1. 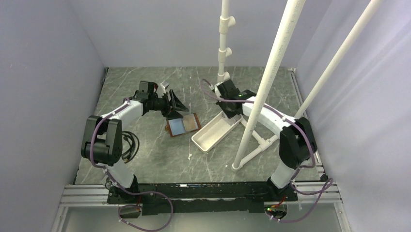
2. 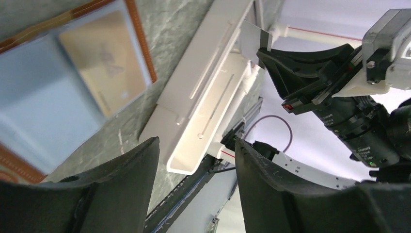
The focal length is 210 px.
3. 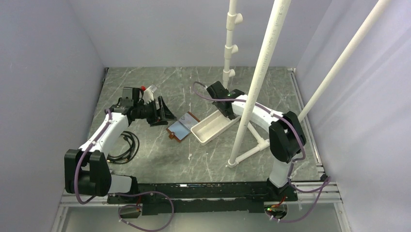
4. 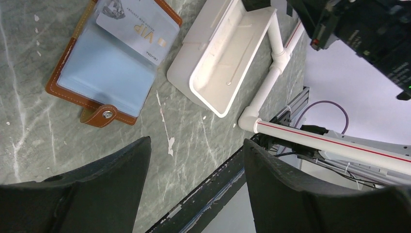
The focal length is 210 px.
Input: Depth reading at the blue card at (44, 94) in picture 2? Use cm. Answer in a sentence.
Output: It's about 15.0 centimeters away.
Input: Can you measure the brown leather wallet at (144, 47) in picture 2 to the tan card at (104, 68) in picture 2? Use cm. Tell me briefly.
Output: 5.3 centimeters
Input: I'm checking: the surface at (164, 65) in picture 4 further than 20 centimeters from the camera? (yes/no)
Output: Yes.
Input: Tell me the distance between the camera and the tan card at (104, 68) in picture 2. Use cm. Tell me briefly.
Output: Estimated at 18.3 centimeters.
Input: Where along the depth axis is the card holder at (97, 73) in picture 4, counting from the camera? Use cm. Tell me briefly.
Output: Close to 21.7 centimeters.
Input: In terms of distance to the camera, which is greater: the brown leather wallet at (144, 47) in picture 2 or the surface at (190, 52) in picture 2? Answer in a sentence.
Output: It's the surface at (190, 52) in picture 2.
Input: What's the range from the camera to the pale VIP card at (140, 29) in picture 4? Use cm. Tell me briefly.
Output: 23.8 centimeters from the camera.
